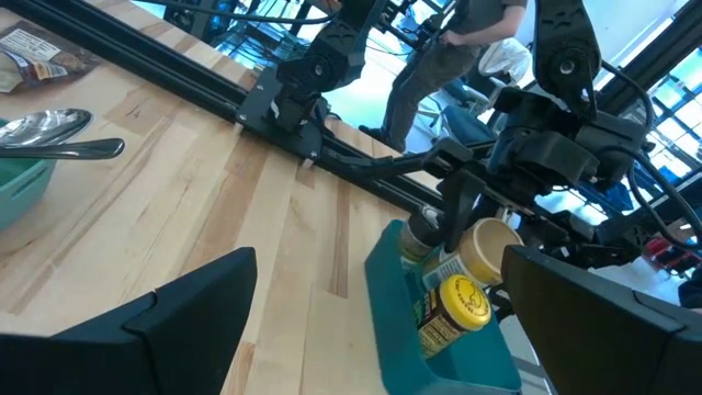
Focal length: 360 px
(1) Rotate the picture 270 degrees clockwise. Does the metal spoon near (49, 126) end up below or above the can near (452, 311)?
A) below B) above
Solution: A
(2) Looking at this photo, which side of the metal spoon near (49, 126) holds the can near (452, 311), left or right?
A) left B) right
Solution: B
(3) If the photo is rotated 90 degrees clockwise, which ends up farther right: the can near (452, 311) or the metal spoon near (49, 126)?
A) the can B) the metal spoon
Solution: B
(4) If the image is revealed gradually from the bottom up, which of the can near (452, 311) or the metal spoon near (49, 126) appears last?
A) the metal spoon B) the can
Solution: A
